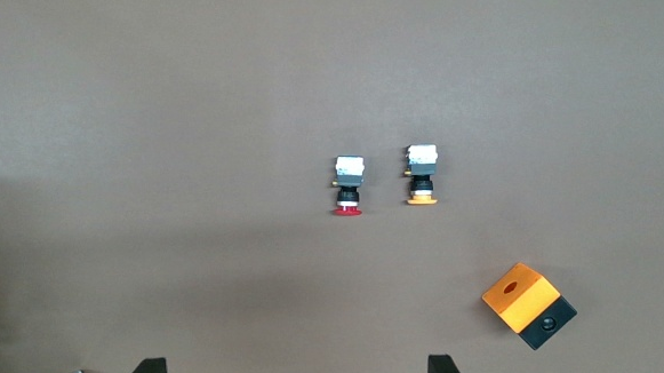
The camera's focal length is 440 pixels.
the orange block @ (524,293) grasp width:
7.0cm
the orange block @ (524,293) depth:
53.5cm
